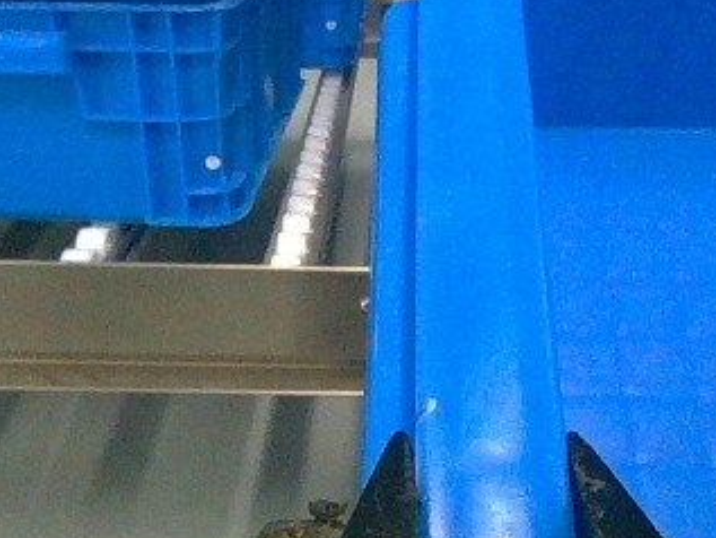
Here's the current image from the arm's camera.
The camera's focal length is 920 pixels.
the surface at (317, 87) camera depth = 44in
more distant of the blue box at (37, 80) / the surface at (432, 243) = The blue box at (37, 80)
distant one of the surface at (342, 14), the surface at (423, 233) = The surface at (342, 14)
nearer the camera, the surface at (312, 177) or the surface at (531, 283) = The surface at (531, 283)
viewer distance to the surface at (538, 333) = 4in
